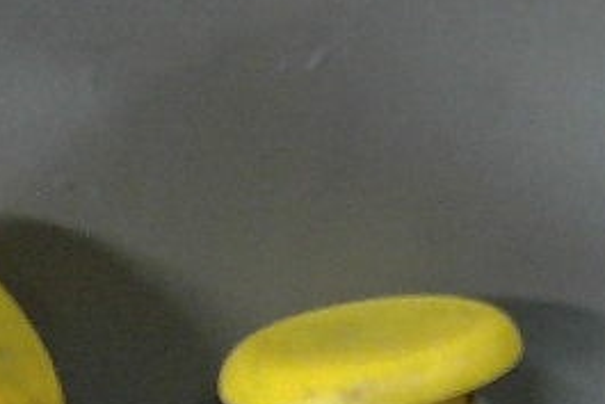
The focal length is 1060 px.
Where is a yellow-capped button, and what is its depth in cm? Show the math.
Position in the image: (370, 373)
Opposite edges: (222, 395), (521, 353)
Size in the image = √((521 - 222)² + (395 - 353)²) = 302 px
True size ≈ 3.8 cm
Depth = focal length × true size / size in the image = 1060 × 3.8 / 302 = 13.3 cm
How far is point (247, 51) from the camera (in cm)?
15.1
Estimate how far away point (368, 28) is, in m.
0.153
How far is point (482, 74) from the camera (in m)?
0.157
